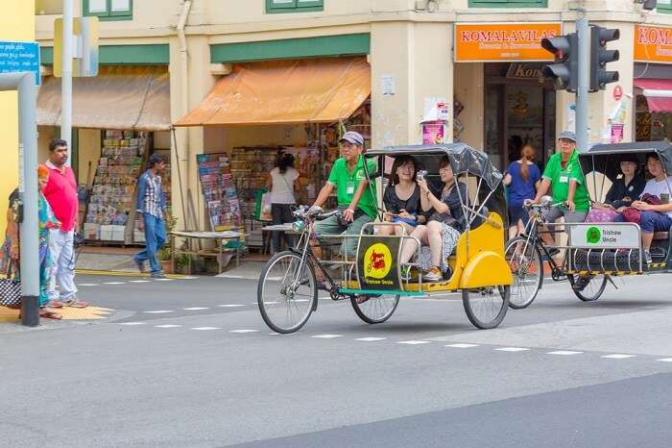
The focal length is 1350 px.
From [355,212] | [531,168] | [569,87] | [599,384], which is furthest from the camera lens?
[531,168]

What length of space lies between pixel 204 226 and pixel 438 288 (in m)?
11.6

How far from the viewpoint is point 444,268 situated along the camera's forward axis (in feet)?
41.2

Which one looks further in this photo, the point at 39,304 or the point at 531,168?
the point at 531,168

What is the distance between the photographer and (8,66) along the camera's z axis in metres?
13.6

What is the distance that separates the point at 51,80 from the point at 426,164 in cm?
1399

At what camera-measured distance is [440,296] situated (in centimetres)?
1677

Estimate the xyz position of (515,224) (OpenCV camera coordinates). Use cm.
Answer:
(289, 1, 2177)

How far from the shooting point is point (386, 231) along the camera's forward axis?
12781mm

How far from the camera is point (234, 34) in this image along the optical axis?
23.2 m

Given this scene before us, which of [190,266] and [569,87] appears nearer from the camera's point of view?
[569,87]

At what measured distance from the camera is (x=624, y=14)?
21.8 m

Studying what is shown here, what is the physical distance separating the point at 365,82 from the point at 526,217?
11.1ft

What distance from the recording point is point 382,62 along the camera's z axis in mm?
21266

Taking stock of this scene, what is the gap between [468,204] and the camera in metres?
13.1

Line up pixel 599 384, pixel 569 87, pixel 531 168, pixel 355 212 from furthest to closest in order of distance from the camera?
1. pixel 531 168
2. pixel 569 87
3. pixel 355 212
4. pixel 599 384

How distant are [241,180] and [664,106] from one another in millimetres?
7546

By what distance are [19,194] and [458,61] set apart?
9.66 m

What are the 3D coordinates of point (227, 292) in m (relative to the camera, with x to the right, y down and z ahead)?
(-1.48, 0.93, 18.27)

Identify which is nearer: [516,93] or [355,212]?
[355,212]

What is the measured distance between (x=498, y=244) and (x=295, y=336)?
225 centimetres

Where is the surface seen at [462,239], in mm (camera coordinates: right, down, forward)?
(1192, 150, 12719)

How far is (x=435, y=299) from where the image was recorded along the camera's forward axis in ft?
54.2
